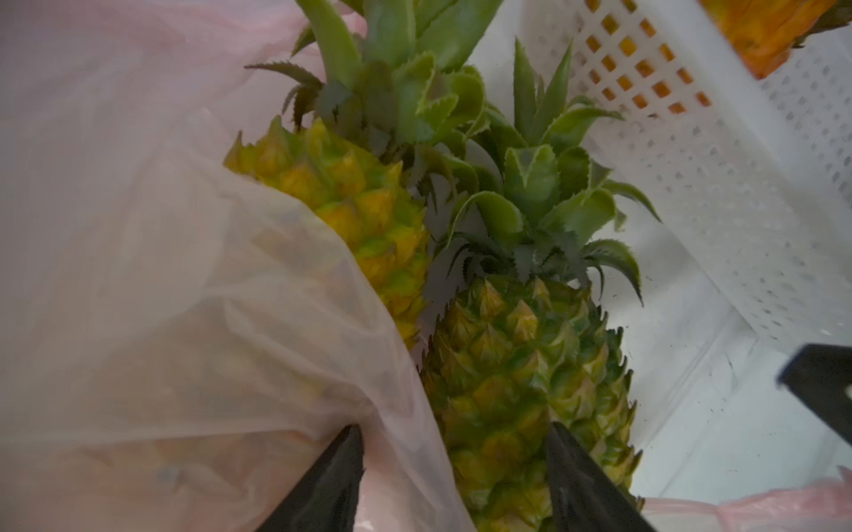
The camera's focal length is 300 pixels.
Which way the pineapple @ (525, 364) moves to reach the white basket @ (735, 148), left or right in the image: right.
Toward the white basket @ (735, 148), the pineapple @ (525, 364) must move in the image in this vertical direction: up.
